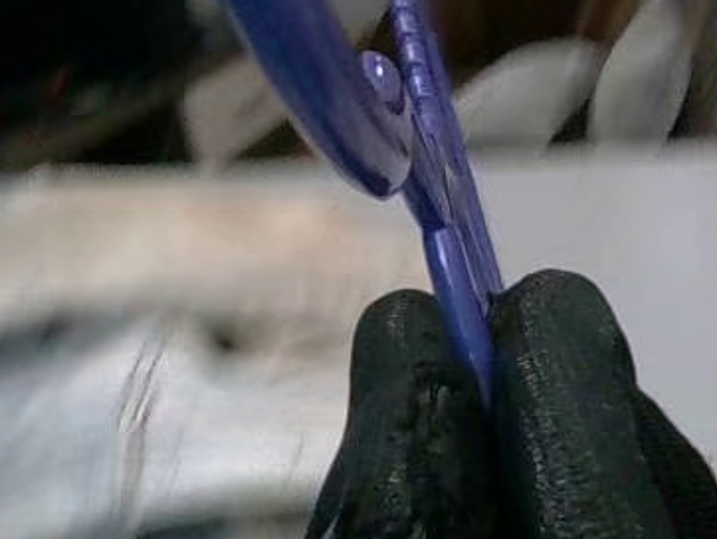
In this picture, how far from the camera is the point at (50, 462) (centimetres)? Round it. 27 centimetres
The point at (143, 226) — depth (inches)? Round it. 14 inches
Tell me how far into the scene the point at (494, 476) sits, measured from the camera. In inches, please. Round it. 3 inches
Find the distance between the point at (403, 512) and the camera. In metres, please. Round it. 0.06 metres
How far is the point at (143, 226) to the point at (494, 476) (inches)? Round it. 12 inches
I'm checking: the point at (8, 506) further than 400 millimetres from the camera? no
